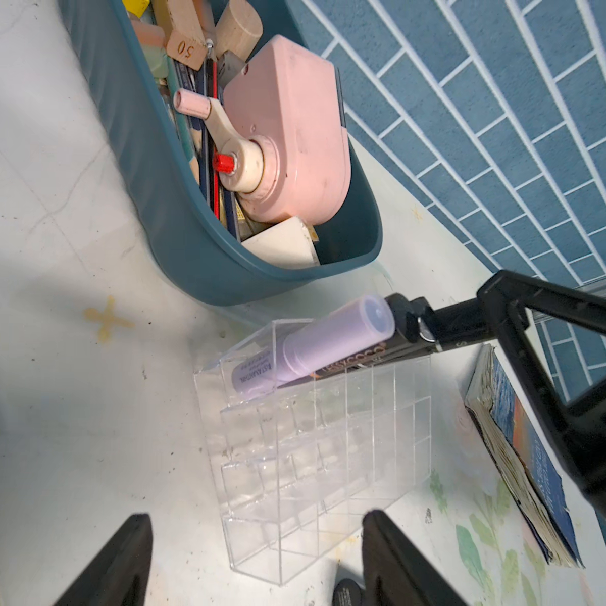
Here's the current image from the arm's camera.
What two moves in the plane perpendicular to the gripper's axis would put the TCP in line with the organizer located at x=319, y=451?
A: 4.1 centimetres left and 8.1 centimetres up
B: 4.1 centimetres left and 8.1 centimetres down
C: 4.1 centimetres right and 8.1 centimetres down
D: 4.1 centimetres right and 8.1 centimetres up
C: 4.1 centimetres right and 8.1 centimetres down

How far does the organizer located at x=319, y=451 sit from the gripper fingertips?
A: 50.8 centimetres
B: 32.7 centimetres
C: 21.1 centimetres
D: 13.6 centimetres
D: 13.6 centimetres

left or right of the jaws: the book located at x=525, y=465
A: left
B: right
B: right

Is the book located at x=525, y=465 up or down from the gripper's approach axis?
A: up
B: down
B: down

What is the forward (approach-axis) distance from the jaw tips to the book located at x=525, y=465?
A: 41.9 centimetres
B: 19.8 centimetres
B: 19.8 centimetres

